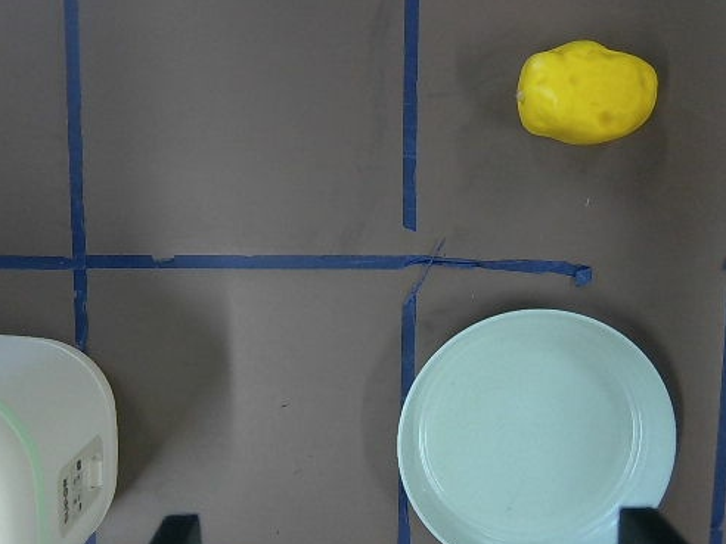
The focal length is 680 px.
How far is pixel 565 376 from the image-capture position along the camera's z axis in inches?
19.99

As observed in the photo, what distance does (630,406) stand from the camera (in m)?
0.506

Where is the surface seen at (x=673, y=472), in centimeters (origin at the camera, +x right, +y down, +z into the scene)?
(23.7, 15.4, 52.1)

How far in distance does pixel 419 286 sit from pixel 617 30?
231mm

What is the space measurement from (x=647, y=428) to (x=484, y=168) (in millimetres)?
227

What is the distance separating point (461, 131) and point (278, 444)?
273mm

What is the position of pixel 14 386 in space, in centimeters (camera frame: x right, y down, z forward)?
(-20.2, 6.7, 39.2)

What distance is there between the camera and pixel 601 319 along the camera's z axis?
510 millimetres

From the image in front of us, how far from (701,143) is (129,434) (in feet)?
1.573

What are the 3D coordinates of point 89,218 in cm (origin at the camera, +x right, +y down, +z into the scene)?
(-20.4, -4.0, 50.8)

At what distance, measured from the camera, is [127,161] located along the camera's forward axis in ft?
1.649

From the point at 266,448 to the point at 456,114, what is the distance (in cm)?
29.0

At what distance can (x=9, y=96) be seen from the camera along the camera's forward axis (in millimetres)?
498

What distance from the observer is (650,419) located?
503 millimetres

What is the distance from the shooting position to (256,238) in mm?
508

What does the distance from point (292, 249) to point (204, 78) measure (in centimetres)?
14.0

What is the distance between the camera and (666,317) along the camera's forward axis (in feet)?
1.669

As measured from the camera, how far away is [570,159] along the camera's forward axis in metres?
0.497
